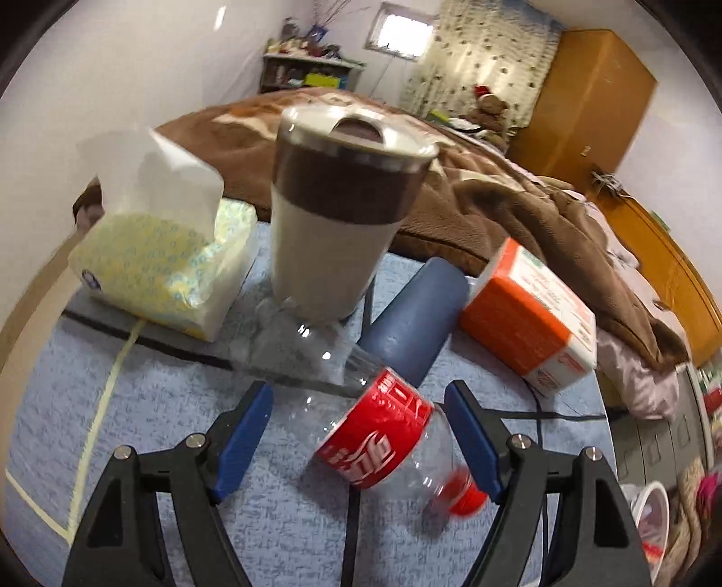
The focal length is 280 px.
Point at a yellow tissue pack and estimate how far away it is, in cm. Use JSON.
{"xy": [163, 267], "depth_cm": 13.0}
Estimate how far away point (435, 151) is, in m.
0.12
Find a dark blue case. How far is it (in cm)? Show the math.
Position in the image: (415, 320)
Endpoints: (394, 297), (448, 336)
Apparent size = sqrt((448 - 394)**2 + (336 - 297)**2) = 67 px
True size ~ 5.1 cm
Depth = focal length * true size / apparent size = 280 * 5.1 / 67 = 21.3 cm
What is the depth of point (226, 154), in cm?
36.3
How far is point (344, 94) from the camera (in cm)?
118.5
